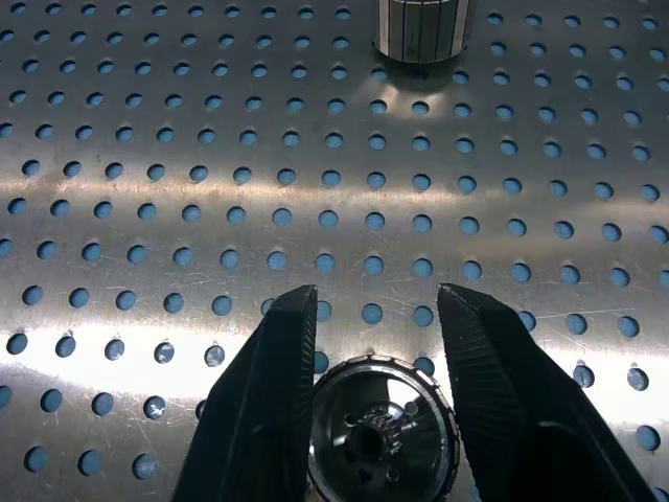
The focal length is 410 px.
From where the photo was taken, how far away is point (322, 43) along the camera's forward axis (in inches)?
7.80

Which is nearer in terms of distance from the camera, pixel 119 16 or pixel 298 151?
pixel 298 151

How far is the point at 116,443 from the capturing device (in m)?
0.133

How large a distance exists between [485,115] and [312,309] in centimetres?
13.5

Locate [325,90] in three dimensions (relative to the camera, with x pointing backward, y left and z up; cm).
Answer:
(-18.7, 0.1, 7.1)

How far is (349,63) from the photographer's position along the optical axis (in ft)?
0.633

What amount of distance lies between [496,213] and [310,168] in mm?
75

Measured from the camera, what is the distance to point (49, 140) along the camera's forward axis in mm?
183

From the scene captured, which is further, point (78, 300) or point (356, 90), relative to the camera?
point (356, 90)

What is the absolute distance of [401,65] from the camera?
0.192 m

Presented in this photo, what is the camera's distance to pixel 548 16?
20.2 centimetres

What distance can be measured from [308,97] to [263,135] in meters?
0.028

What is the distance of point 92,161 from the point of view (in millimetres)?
176

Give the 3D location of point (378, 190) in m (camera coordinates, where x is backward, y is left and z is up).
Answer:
(-0.166, -0.020, 0.023)

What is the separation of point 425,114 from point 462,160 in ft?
0.089

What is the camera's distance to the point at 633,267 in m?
0.150

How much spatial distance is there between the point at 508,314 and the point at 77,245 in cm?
15.7

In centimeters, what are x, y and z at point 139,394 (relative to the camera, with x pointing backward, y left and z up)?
(-13.8, 6.3, -4.9)

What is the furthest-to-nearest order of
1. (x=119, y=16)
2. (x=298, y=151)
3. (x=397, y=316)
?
1. (x=119, y=16)
2. (x=298, y=151)
3. (x=397, y=316)

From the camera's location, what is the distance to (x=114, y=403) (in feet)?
0.451

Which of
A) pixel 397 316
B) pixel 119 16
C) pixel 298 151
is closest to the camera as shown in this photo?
pixel 397 316

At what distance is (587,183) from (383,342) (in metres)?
0.106

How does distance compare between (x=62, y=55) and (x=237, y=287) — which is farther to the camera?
(x=62, y=55)
